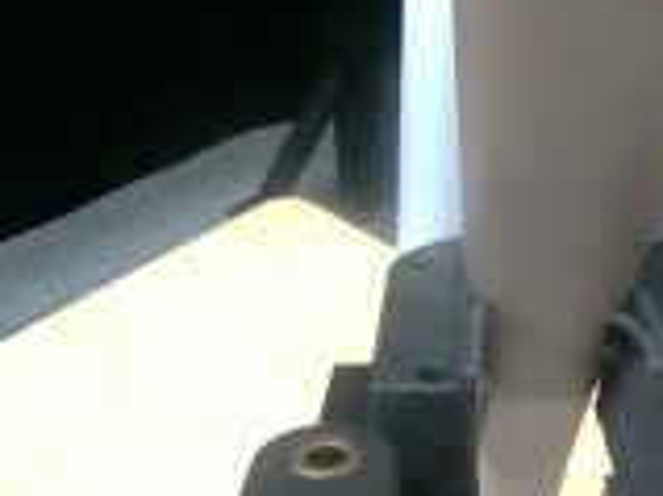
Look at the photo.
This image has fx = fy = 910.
front-most of the spot at x=514, y=373, the spot at x=118, y=285: The spot at x=514, y=373
camera distance the spot at x=377, y=18 minus the spot at x=606, y=239: 1.40 metres
depth at the spot at x=360, y=189: 1.71 metres
the spot at x=177, y=18 depth from viewpoint: 1.55 metres
depth of the spot at x=173, y=214: 1.70 metres
